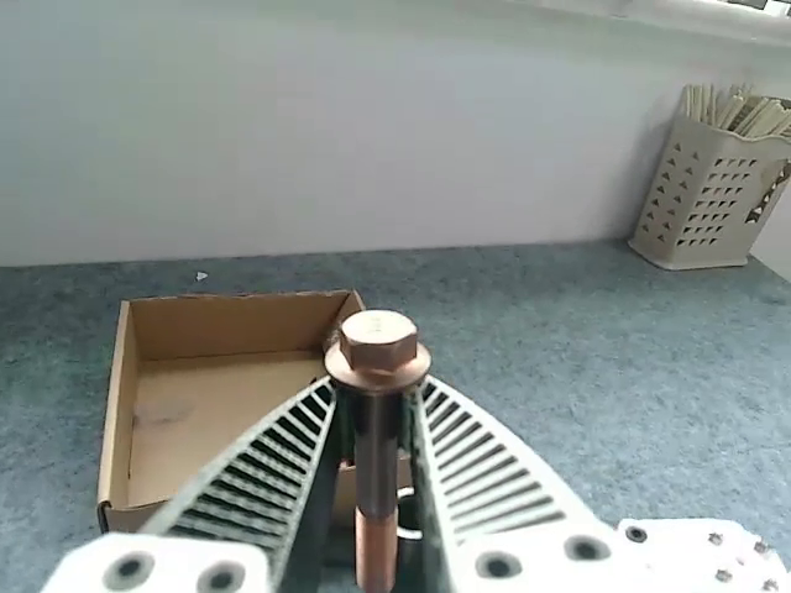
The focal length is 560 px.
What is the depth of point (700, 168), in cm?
58.1
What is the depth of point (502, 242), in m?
0.620
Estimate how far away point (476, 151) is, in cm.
54.2
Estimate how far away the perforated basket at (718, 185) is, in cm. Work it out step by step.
True size ~ 15.5 cm
Opposite edges: (687, 268), (737, 135)
Apparent size = sqrt((737 - 687)**2 + (268 - 135)**2) = 142 px
Depth = focal length * true size / apparent size = 560 * 15.5 / 142 = 61.1 cm
